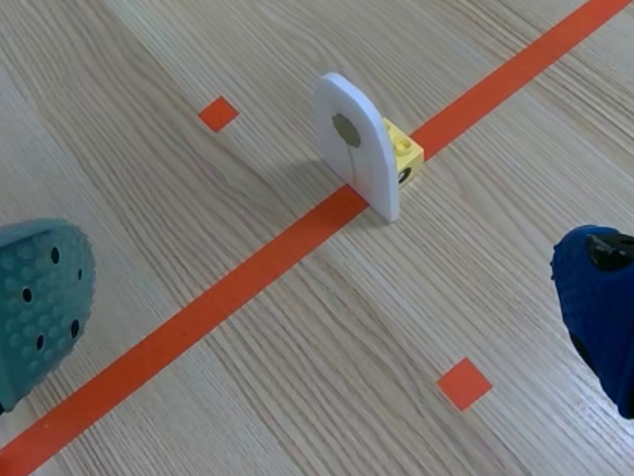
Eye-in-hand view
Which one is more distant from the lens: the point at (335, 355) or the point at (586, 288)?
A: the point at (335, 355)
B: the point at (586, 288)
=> A
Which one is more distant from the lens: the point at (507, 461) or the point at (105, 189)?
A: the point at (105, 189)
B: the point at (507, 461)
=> A
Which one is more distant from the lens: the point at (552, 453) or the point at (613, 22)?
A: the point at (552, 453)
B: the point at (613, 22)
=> B
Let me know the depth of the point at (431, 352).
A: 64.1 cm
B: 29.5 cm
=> B
